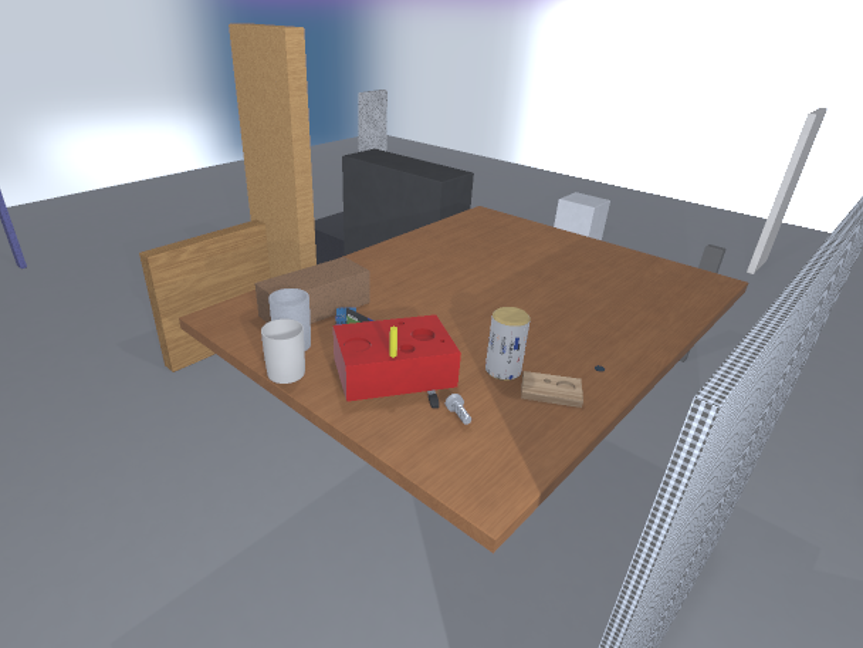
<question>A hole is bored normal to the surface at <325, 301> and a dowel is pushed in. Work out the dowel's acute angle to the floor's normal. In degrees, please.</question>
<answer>90 deg</answer>
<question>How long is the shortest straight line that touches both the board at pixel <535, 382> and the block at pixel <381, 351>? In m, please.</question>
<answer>0.112m</answer>
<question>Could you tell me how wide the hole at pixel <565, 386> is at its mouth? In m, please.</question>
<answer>0.033m</answer>
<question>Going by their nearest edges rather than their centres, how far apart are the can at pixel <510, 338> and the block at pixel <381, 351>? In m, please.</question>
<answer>0.067m</answer>
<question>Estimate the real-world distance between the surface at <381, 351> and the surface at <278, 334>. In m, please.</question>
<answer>0.202m</answer>
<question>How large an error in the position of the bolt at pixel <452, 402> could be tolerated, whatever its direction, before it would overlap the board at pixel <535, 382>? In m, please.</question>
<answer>0.111m</answer>
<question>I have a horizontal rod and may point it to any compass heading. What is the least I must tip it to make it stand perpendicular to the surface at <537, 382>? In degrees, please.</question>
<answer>89 deg</answer>
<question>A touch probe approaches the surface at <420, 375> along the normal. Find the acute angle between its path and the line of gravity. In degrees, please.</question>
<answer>90 deg</answer>
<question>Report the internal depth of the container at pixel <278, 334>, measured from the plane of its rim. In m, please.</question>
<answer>0.089m</answer>
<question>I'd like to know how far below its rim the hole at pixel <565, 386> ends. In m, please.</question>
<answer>0.007m</answer>
